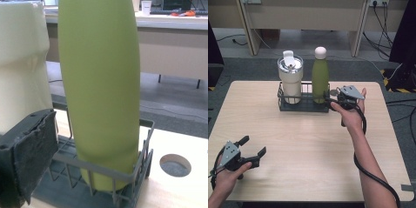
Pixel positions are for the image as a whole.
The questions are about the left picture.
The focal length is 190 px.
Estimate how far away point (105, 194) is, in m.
0.238
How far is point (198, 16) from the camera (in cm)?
128.1
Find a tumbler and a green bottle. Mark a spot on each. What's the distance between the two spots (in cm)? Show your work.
Tumbler: at (0, 56), depth ≈ 16.7 cm
Green bottle: at (99, 87), depth ≈ 14.4 cm
Difference across the image ≈ 9.5 cm
Depth difference = 16.7 - 14.4 = 2.3 cm
Straight-line distance = √(difference across the image² + depth difference²) = √(9.5² + 2.3²) = 9.8 cm
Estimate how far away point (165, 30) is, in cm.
129.0
